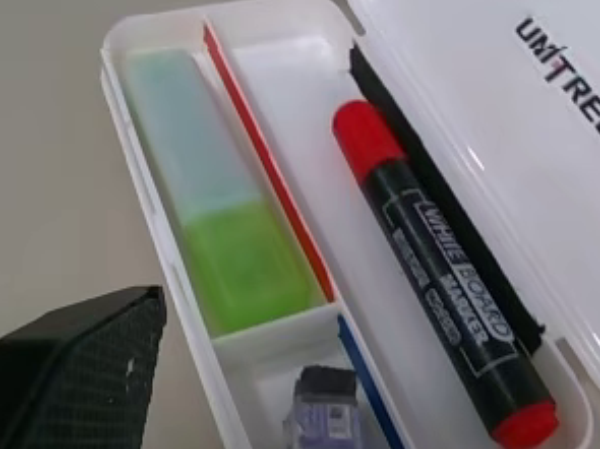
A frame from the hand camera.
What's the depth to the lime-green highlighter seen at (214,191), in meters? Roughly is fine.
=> 0.25 meters
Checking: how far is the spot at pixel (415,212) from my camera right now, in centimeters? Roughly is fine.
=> 23 centimeters
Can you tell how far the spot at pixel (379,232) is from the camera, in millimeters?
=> 259 millimeters
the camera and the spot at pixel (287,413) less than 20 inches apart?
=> yes
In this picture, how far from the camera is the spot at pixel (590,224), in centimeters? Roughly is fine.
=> 21 centimeters
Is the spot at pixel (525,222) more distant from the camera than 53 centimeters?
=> no
